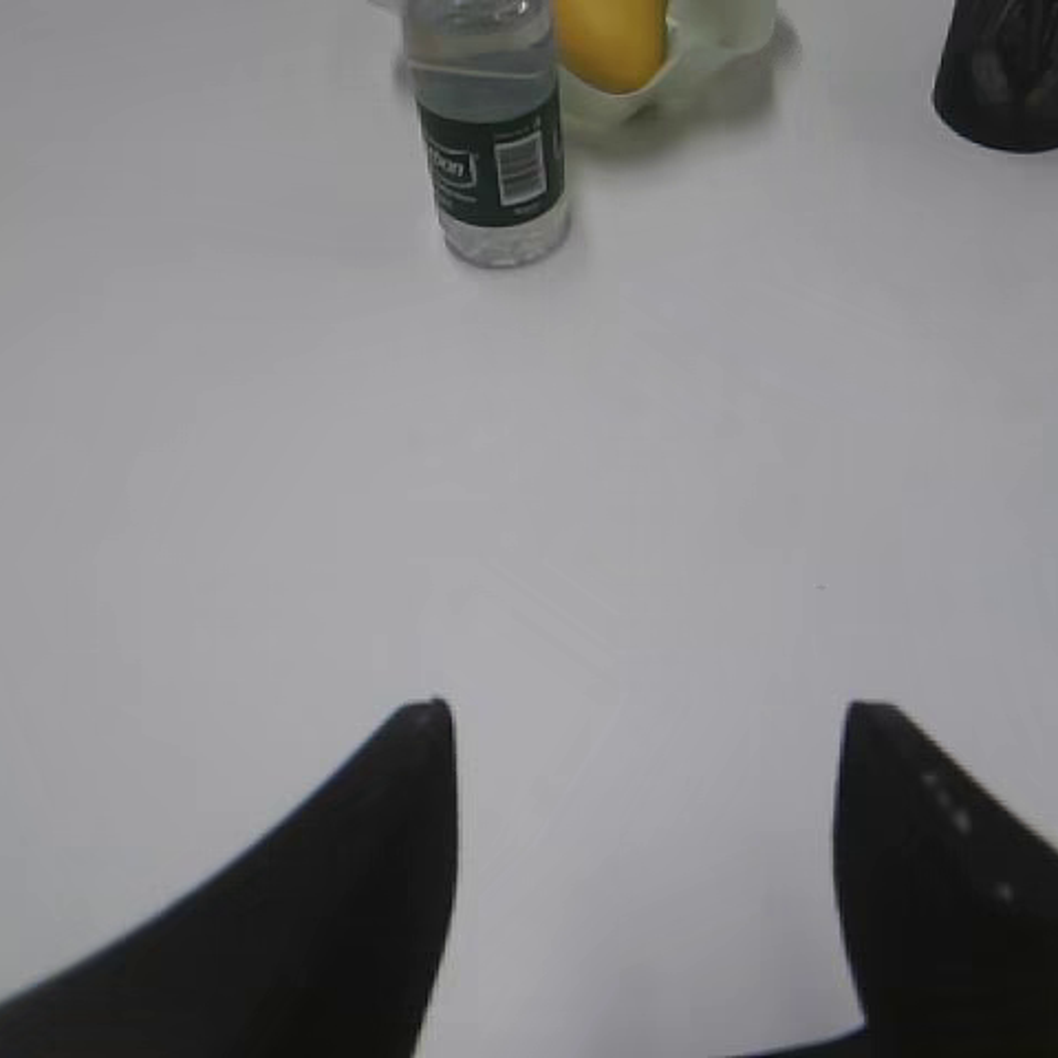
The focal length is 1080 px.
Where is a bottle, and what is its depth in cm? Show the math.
Location: (479, 54)
Edge pixels: (425, 137), (558, 122)
Size in the image = √((558 − 425)² + (137 − 122)²) = 134 px
Actual size ≈ 5.2 cm
Depth = focal length × actual size / size in the image = 1080 × 5.2 / 134 = 41.9 cm
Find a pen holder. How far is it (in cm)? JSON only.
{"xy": [1023, 71], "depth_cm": 49.6}
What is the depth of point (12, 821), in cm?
32.3
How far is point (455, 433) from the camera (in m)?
0.415
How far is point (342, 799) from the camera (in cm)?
9.4
